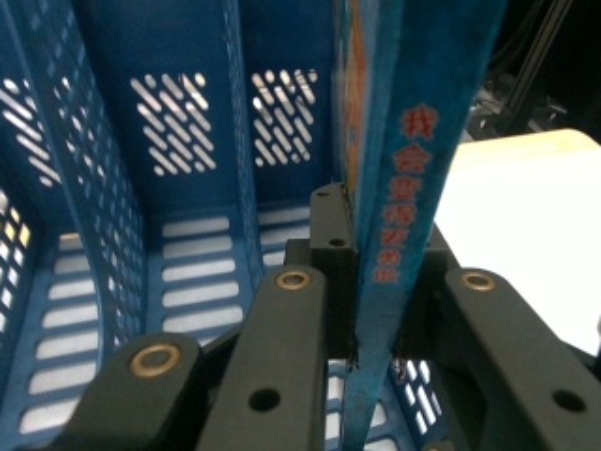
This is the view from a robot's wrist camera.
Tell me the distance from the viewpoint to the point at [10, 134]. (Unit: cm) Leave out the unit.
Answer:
30.0
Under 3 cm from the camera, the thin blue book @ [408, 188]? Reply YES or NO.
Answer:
NO
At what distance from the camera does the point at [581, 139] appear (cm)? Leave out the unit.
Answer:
51.7
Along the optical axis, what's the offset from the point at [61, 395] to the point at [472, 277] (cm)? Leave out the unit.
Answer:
-20.0
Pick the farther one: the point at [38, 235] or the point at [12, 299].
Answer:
point at [38, 235]
